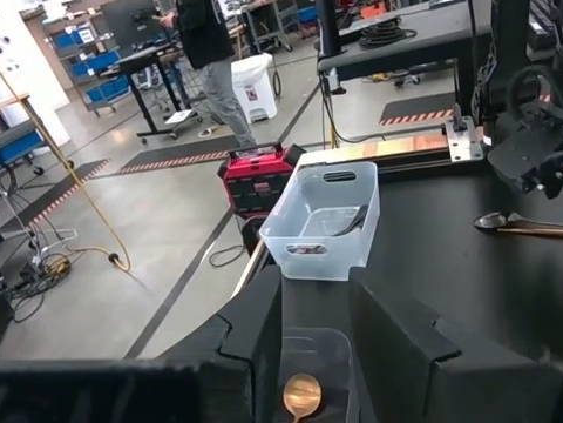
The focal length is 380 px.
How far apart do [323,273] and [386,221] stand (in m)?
0.15

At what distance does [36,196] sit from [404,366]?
4.54 meters

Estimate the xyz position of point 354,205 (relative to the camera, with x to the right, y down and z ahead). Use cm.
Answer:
(12.1, -1.0, 62.8)

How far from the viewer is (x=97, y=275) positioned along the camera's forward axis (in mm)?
2343

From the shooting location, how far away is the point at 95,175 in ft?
12.98

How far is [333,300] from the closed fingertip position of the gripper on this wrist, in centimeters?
39.2

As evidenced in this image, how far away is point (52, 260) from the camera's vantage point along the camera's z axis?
2.62m

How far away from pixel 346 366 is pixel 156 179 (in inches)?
129.98

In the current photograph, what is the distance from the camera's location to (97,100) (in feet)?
17.89

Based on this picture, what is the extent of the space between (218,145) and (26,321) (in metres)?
2.15

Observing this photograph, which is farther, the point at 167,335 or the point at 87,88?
the point at 87,88

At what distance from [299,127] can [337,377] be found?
3217mm

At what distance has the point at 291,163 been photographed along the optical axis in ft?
6.64

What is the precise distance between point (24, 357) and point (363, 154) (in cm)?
201.9

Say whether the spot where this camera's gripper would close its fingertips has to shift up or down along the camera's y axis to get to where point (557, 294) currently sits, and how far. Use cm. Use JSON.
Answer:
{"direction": "down", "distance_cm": 6.7}

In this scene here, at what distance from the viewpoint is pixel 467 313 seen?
1.347 ft

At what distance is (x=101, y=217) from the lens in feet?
9.90

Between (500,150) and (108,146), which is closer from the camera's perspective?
(500,150)

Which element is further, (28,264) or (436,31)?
(28,264)

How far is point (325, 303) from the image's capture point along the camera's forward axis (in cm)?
48.6

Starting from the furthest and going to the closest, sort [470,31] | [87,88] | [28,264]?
[87,88] > [28,264] > [470,31]

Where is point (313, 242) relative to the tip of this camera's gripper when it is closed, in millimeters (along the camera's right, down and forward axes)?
(31, 19, 373)

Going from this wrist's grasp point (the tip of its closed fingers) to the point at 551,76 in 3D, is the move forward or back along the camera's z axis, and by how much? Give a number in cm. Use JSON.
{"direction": "forward", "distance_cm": 21.9}

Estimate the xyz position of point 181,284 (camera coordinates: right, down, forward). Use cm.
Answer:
(-53.0, 38.8, 200.2)

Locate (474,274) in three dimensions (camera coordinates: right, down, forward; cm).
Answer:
(23.1, 7.5, 45.2)

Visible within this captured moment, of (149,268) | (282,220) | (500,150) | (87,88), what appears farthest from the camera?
(87,88)

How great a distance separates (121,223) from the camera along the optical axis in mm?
2858
